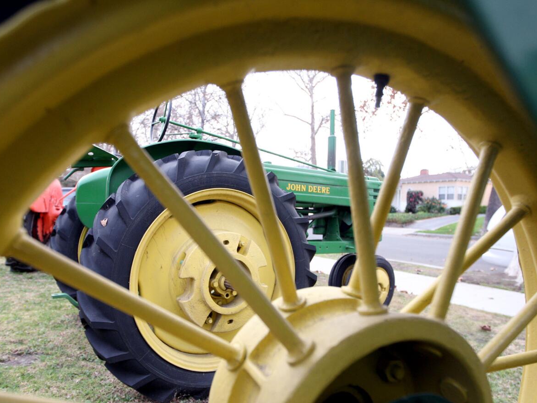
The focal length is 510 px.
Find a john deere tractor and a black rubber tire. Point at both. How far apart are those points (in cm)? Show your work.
John deere tractor: at (180, 262), depth ≈ 298.7 cm
Black rubber tire: at (120, 259), depth ≈ 277.8 cm
Offset across the image ≈ 30.0 cm
Depth offset = 298.7 − 277.8 = 20.9 cm
Straight-line distance = √(offset across the image² + depth offset²) = √(30.0² + 20.9²) = 36.6 cm
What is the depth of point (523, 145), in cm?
171.6
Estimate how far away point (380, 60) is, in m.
1.543
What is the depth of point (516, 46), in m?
1.408
